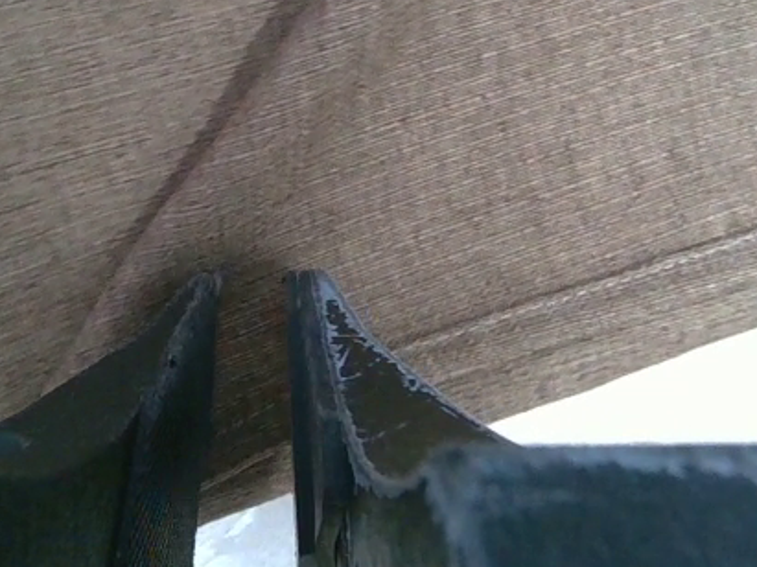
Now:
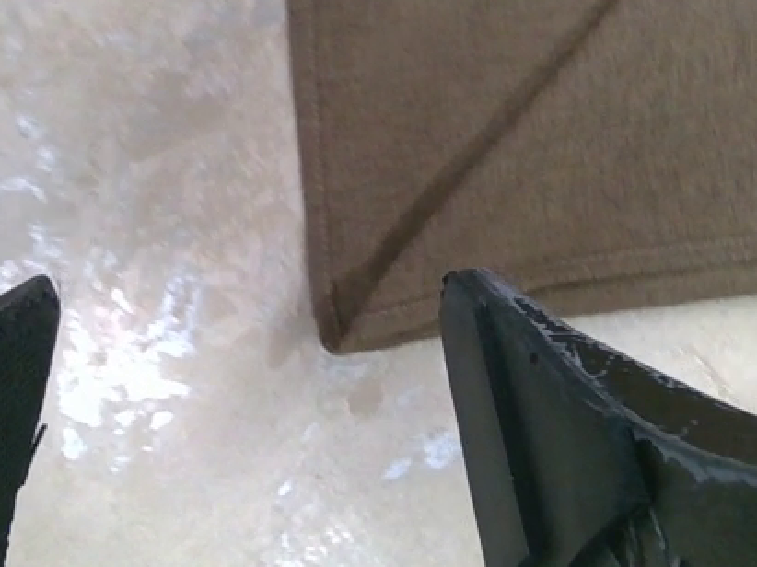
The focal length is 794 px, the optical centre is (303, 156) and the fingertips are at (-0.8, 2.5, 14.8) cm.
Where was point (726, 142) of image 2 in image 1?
[647, 78]
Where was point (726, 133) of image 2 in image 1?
[643, 64]
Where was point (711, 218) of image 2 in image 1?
[641, 225]
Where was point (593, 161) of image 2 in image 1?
[423, 149]
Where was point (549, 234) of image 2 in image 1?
[358, 300]
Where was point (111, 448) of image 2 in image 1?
out of view
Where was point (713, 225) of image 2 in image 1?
[647, 237]
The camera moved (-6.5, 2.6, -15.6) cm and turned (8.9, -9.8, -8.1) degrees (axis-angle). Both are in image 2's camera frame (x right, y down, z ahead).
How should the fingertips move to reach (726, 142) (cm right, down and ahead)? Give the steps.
In image 1: (647, 78)
Lens distortion: small
Without the rotation = (647, 78) rotated by (-8.9, 9.8, 8.1) degrees = (823, 264)
Parallax in y = 264 - 142 = 122 px
Pixels from centre = 264 - 156 = 108 px
Depth = (focal length * move down - pixels from centre * move ahead) / parallax = (794 * 2.6 - 108 * (-15.6)) / 122 = (2064.4 - (-1684.8)) / 122 = 3749.2 / 122 = 30.7 cm
Right of the camera ≈ 16.5 cm
Down from the camera ≈ -0.6 cm
Offset = (right, down, depth) - fingertips = (16.5, -0.6, 30.7) - (-0.8, 2.5, 14.8) = (17.3, -3.1, 15.9) cm
Between the fingers? no
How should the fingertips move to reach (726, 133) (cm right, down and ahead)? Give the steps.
In image 1: (643, 64)
Lens distortion: small
Without the rotation = (643, 64) rotated by (-8.9, 9.8, 8.1) degrees = (819, 248)
Parallax in y = 248 - 133 = 115 px
Pixels from centre = 248 - 156 = 92 px
Depth = (focal length * move down - pixels from centre * move ahead) / parallax = (794 * 2.6 - 92 * (-15.6)) / 115 = (2064.4 - (-1435.2)) / 115 = 3499.6 / 115 = 30.4 cm
Right of the camera ≈ 16.4 cm
Down from the camera ≈ -0.9 cm
Offset = (right, down, depth) - fingertips = (16.4, -0.9, 30.4) - (-0.8, 2.5, 14.8) = (17.2, -3.4, 15.6) cm
Between the fingers? no
